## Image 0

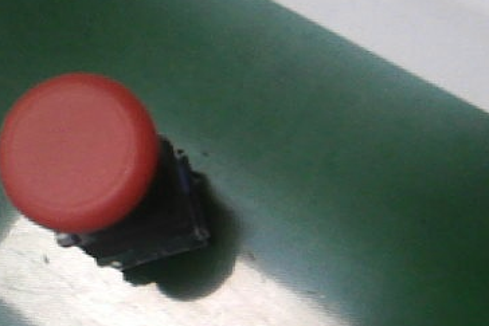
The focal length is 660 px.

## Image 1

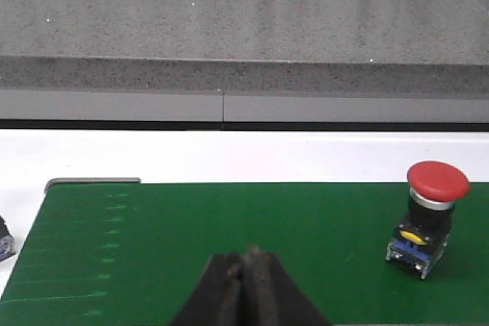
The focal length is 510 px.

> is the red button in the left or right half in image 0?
left
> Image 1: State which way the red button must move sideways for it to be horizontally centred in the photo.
left
